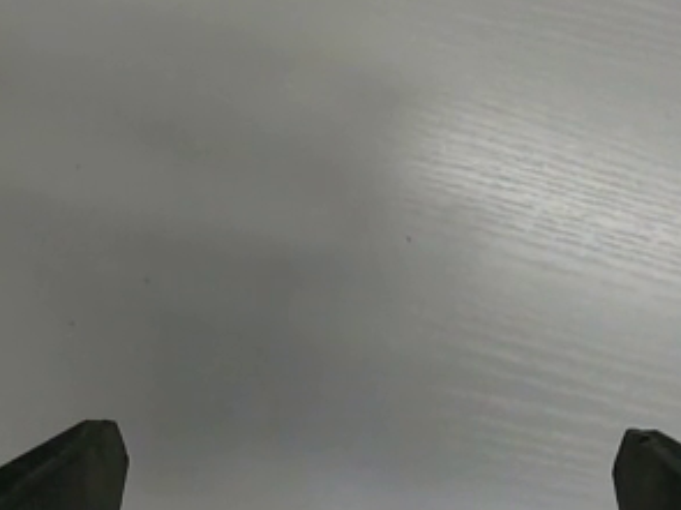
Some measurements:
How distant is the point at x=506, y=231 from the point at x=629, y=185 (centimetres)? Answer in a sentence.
The distance from the point at x=629, y=185 to the point at x=506, y=231 is 4.1 cm.
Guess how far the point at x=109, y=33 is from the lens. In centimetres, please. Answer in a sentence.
Measured from the camera, the point at x=109, y=33 is 28.5 cm away.
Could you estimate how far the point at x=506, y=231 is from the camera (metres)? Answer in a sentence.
From where the picture was taken, the point at x=506, y=231 is about 0.286 m away.
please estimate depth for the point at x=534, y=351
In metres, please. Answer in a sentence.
Measured from the camera, the point at x=534, y=351 is 0.290 m away.
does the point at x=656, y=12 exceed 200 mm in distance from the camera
yep
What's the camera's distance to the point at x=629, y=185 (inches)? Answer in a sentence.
The point at x=629, y=185 is at a depth of 11.2 in.
